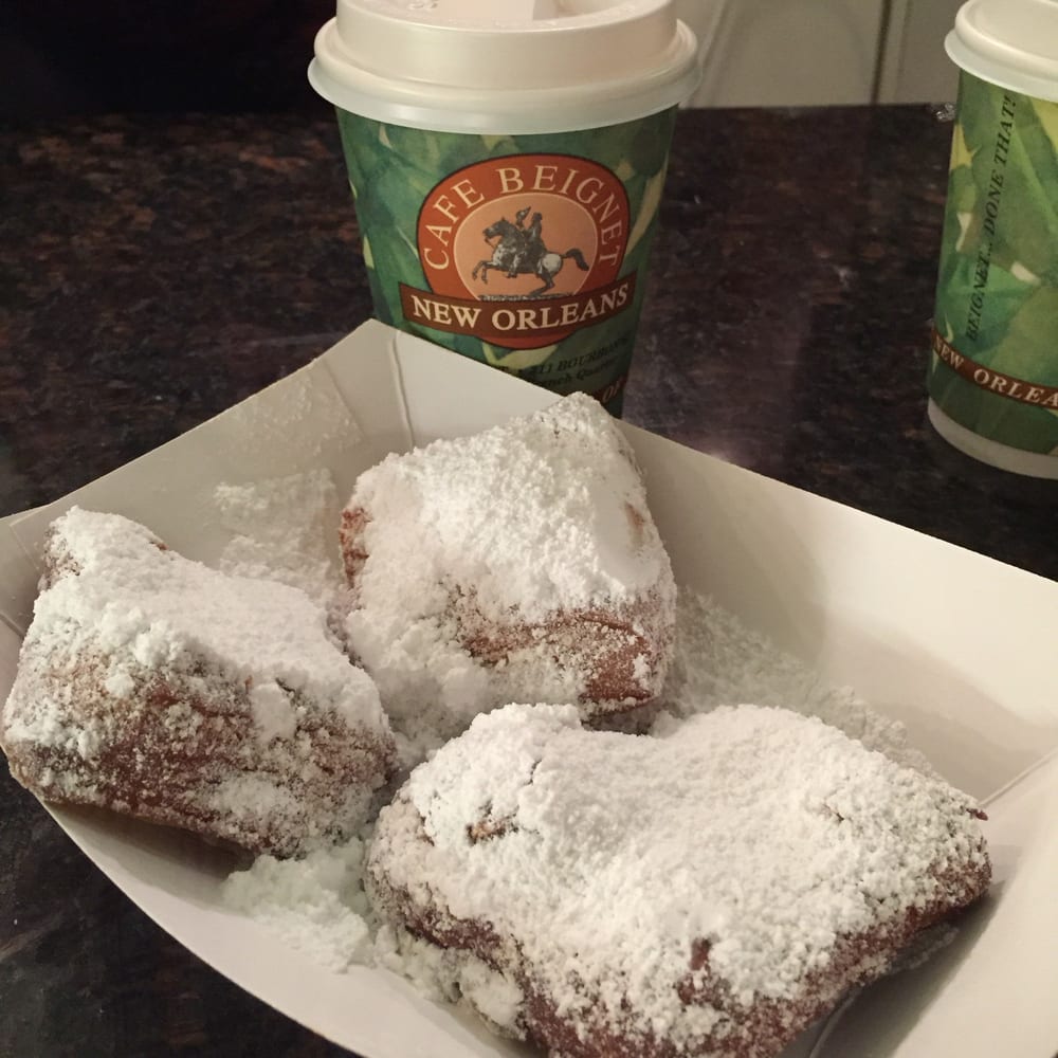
Of point (830, 427) and point (858, 583), the one with the larger depth is point (830, 427).
From where the picture was taken, the fried dough pastry at (509, 571) is about 15 inches away.
The camera is separated from point (610, 857) by 13 inches.
